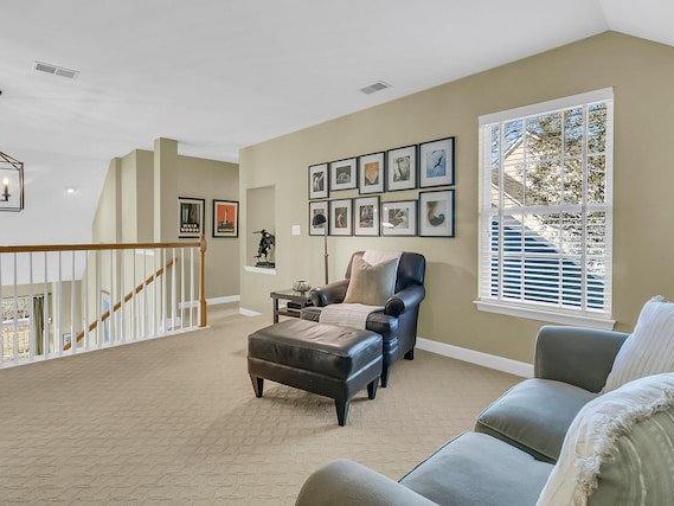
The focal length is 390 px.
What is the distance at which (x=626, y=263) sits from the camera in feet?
8.84

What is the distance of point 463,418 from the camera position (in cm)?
244

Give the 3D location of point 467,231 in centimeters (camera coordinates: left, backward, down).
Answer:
(-117, -350, -19)

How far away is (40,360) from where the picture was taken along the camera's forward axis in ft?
11.1

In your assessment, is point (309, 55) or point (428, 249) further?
point (428, 249)

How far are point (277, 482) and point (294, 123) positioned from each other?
408 cm

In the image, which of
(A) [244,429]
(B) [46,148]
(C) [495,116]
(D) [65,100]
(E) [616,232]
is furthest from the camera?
(B) [46,148]

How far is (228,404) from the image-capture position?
2.59 meters

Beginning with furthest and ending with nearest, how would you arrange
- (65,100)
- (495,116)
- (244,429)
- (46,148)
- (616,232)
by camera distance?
(46,148) → (65,100) → (495,116) → (616,232) → (244,429)

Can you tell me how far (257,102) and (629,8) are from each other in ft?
10.3

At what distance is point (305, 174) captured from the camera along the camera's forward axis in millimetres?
5038

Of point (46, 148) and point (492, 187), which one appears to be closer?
point (492, 187)

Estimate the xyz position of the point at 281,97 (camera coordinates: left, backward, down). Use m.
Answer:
(0.57, -3.95, -1.59)

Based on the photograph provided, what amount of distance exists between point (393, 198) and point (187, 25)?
93.7 inches

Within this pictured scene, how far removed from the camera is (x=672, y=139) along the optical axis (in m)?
2.51

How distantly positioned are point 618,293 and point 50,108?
5.67 meters

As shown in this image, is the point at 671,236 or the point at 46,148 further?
the point at 46,148

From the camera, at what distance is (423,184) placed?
3788 millimetres

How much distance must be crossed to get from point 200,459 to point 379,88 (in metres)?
3.37

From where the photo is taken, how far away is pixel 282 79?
3.51 metres

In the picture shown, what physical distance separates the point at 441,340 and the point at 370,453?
6.10 feet

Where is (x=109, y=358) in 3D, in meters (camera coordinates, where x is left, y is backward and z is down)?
(2.11, -3.53, 0.98)

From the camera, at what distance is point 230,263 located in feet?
23.4
